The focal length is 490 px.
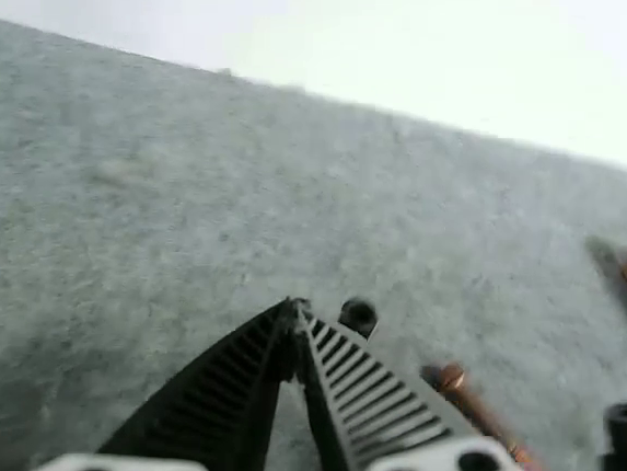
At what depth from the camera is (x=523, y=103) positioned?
452mm

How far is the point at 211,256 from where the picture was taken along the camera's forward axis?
269 mm

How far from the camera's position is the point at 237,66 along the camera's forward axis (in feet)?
1.402

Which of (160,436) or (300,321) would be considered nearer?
(160,436)

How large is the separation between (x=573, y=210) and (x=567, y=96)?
114 mm

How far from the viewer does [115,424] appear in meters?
0.193

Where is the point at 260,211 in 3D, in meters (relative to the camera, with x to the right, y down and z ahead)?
(-0.033, -0.015, 0.307)

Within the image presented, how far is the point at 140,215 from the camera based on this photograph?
279 mm

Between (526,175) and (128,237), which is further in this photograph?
(526,175)

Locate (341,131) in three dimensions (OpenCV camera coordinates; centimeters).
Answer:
(2.3, -8.5, 40.5)

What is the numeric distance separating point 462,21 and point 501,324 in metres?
0.256

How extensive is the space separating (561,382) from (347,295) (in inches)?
4.93

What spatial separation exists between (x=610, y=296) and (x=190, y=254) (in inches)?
10.93

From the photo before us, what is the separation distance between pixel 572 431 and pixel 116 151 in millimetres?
303

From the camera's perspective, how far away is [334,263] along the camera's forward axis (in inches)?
11.39

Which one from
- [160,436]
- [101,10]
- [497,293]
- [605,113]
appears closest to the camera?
[160,436]

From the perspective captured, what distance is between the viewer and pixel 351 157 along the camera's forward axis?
38.0 centimetres

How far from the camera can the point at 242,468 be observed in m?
0.084

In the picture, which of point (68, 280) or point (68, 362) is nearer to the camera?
point (68, 362)

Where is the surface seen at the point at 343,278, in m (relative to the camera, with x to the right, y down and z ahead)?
(0.017, 0.025, 0.282)

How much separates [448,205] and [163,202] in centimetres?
20.2

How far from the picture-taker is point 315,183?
34.3cm

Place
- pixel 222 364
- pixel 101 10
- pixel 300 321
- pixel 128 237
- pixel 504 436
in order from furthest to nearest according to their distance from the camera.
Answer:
pixel 101 10 → pixel 128 237 → pixel 504 436 → pixel 300 321 → pixel 222 364
